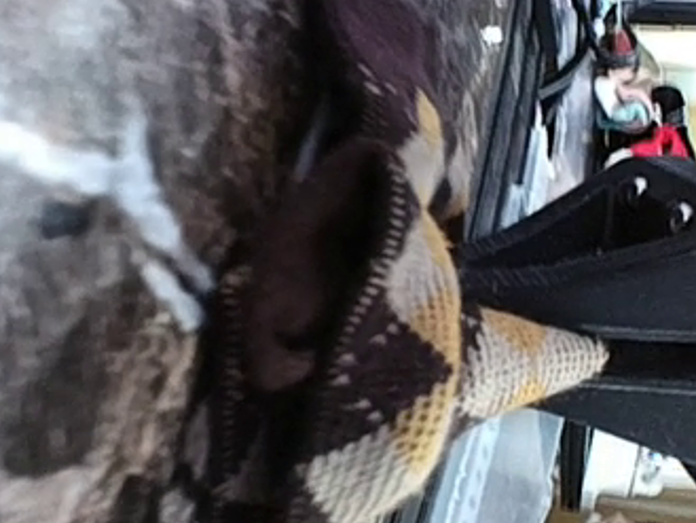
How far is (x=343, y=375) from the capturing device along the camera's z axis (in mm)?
96

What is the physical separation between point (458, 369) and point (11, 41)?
7.7 cm

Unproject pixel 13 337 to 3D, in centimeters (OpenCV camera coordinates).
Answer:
(-3.4, 0.8, 6.9)

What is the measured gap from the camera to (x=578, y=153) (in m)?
0.54

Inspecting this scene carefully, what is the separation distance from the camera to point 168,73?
88 mm

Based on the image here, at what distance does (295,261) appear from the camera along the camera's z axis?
0.10 meters

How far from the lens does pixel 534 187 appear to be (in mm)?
341

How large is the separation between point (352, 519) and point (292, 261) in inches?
1.54

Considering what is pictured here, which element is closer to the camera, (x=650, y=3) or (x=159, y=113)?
(x=159, y=113)

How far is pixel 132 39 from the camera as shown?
0.08 metres

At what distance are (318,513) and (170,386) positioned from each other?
2.8 centimetres

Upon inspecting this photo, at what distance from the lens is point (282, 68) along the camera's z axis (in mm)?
115

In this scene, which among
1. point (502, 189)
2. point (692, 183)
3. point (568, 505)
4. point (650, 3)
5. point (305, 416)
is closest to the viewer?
point (305, 416)

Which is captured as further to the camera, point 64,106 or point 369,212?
point 369,212

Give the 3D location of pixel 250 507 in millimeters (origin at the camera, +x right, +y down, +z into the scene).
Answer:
(-14, 36, 103)

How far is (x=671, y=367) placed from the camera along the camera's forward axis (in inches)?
5.21

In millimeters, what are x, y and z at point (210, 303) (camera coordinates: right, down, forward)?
(-20, 6, 102)

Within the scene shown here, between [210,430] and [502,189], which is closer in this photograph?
[210,430]

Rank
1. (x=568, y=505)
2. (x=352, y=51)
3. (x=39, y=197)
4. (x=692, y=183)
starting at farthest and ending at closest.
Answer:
1. (x=568, y=505)
2. (x=692, y=183)
3. (x=352, y=51)
4. (x=39, y=197)

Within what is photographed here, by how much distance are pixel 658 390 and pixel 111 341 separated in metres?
0.10

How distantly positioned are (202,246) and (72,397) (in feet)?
0.10

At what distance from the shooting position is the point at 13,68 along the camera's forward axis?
65 millimetres
